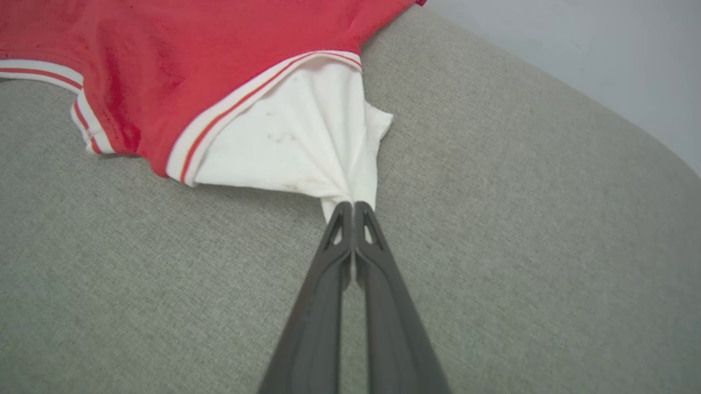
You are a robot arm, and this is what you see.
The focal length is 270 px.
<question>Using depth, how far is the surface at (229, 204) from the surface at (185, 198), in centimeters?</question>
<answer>2.6 centimetres</answer>
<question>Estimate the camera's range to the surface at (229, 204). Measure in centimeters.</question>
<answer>16.0 centimetres</answer>
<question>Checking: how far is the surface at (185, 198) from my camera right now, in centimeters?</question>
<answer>15.9 centimetres</answer>
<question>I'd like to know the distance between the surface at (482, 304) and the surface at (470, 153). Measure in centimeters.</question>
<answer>10.8 centimetres</answer>
